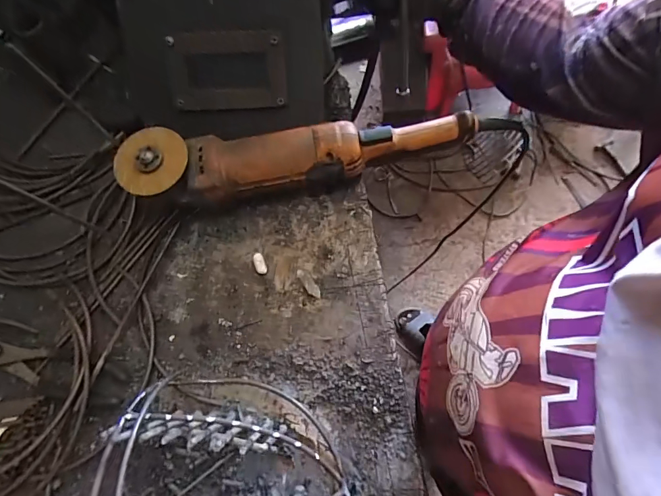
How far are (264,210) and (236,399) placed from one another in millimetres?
212

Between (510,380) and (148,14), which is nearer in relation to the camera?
(510,380)

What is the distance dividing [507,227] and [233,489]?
1230 millimetres

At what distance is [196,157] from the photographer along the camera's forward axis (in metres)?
0.41

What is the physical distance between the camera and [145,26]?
417mm

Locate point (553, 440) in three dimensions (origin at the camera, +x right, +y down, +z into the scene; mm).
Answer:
(129, 111, 225)

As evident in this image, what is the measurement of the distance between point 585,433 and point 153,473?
1.251 feet

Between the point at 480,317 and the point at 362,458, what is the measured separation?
0.19 m

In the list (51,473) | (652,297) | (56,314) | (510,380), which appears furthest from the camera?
(56,314)

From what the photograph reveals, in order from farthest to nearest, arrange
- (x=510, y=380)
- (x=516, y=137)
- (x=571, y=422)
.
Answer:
(x=516, y=137), (x=510, y=380), (x=571, y=422)

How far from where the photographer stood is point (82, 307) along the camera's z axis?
17.24 inches

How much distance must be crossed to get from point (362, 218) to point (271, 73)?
0.19 metres

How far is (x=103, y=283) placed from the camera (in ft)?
1.46

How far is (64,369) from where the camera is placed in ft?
1.38

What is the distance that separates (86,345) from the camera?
1.355ft

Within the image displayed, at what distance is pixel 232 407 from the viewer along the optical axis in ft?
1.32

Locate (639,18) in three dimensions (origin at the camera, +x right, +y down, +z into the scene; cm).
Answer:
(22.1, -16.4, 27.8)

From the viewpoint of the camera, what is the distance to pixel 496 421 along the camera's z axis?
0.26 metres

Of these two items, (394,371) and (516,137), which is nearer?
(394,371)

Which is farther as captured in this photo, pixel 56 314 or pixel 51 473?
pixel 56 314

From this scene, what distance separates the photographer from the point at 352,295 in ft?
1.39

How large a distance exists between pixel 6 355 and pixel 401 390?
425 millimetres

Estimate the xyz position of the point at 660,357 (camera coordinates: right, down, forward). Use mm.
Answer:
(138, 46, 162)
